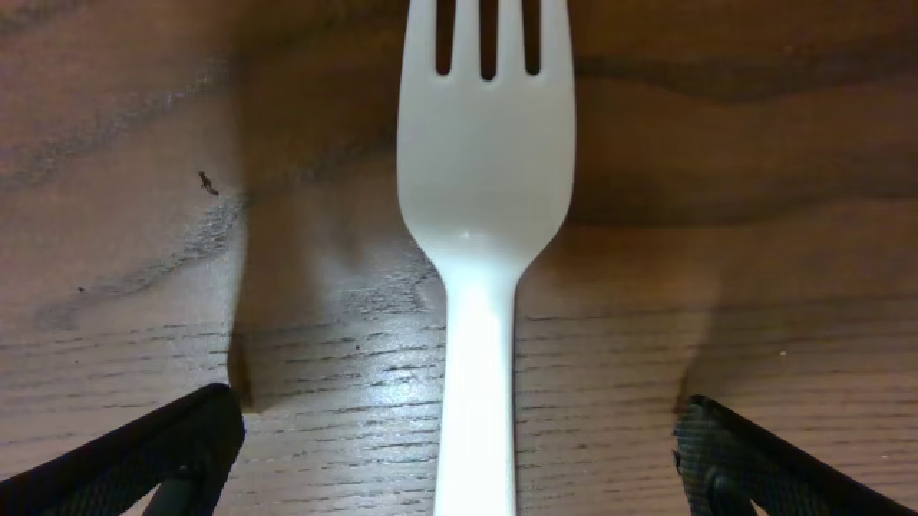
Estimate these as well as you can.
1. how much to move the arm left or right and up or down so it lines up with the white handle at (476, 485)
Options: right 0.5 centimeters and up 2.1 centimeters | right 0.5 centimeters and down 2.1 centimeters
right 0.5 centimeters and down 2.1 centimeters
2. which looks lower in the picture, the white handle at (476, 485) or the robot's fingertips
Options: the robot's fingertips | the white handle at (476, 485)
the white handle at (476, 485)
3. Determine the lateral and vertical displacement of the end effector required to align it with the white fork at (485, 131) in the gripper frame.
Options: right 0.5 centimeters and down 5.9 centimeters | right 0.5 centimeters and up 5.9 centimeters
right 0.5 centimeters and up 5.9 centimeters
